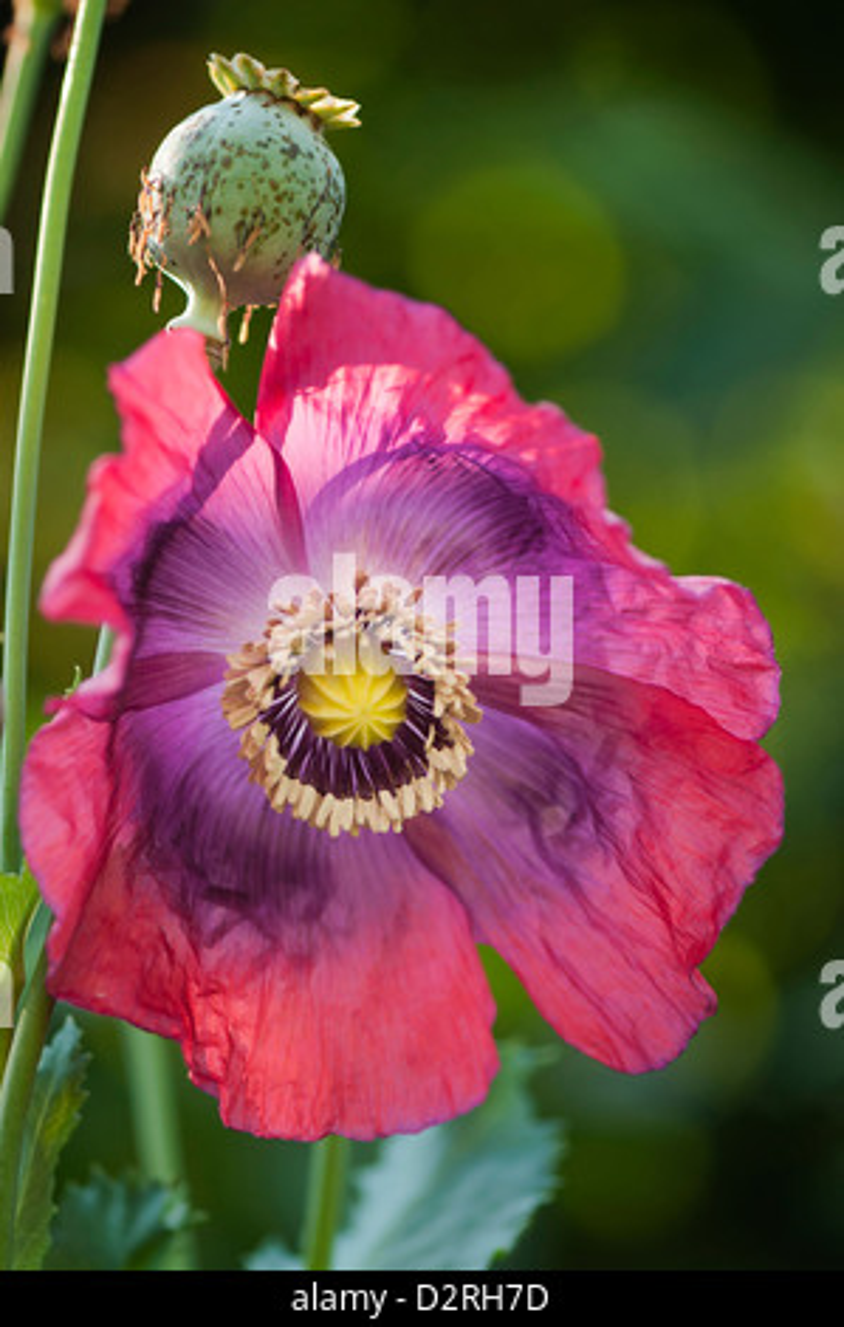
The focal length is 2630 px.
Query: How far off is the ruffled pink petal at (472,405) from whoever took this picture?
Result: Looks like 31.5 centimetres.
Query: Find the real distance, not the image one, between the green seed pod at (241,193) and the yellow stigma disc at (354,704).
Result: The distance is about 7.6 centimetres.
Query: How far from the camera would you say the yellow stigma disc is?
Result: About 36.2 centimetres.
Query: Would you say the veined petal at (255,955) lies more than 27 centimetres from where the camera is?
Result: Yes.
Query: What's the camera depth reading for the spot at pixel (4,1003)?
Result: Estimated at 30.4 centimetres.
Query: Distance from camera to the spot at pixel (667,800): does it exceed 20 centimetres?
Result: Yes.
